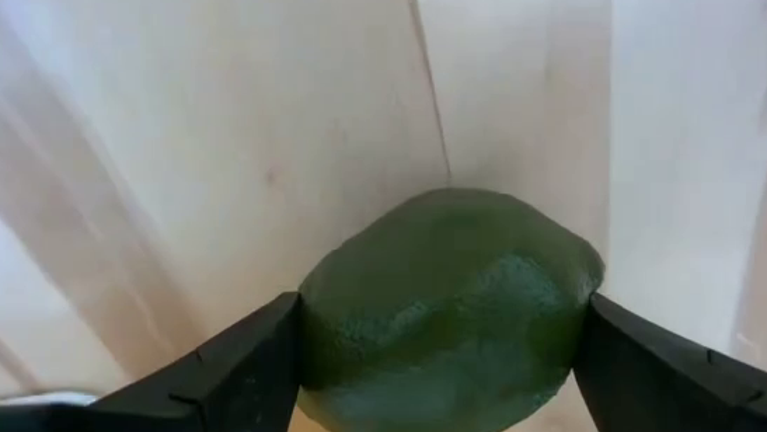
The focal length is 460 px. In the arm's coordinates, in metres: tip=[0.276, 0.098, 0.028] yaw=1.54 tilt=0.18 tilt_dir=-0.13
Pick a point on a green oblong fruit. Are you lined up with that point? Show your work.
Green oblong fruit: at (448, 296)
Spot straight below the gripper: (436, 312)
Gap right in the picture ≈ 0.002 m
Gap up in the picture ≈ 0.015 m
Picture right, in the arm's axes = (cos(yaw), sin(yaw)) = (cos(1.54), sin(1.54)) = (0.031, 1.000)
Picture up, in the arm's axes = (-sin(yaw), cos(yaw)) = (-1.000, 0.031)
Move = gap right · picture right + gap up · picture up = 0.002 · (0.031, 1.000) + 0.015 · (-1.000, 0.031) = (-0.015, 0.002) m
New position = tip + move = (0.276, 0.098) + (-0.015, 0.002) = (0.261, 0.100) m
Length of the move = √((-0.015)² + 0.002²) = 0.015 m
Lined up (within 0.02 m)? 0.015 < 0.02, so yes
